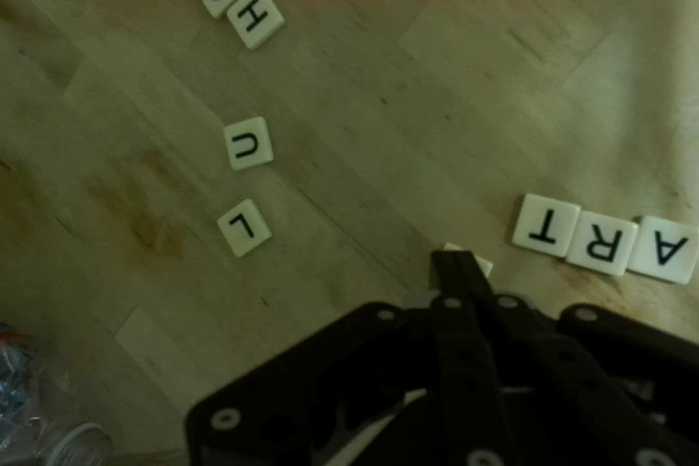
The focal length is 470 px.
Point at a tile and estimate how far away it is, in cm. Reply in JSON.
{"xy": [669, 240], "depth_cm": 15.5}
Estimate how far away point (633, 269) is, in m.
0.16
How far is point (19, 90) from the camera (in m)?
0.24
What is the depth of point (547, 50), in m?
0.16
